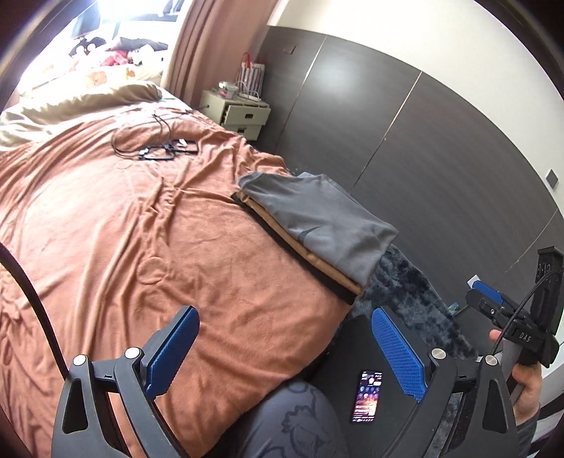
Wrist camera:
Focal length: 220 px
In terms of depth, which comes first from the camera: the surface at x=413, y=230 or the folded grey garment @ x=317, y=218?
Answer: the folded grey garment @ x=317, y=218
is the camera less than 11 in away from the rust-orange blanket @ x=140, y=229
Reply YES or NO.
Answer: NO
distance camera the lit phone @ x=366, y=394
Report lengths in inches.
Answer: 17 in
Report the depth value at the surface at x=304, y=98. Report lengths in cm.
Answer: 125 cm
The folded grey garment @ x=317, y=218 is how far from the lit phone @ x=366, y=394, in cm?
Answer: 48 cm
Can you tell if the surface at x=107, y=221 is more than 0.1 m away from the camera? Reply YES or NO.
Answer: YES
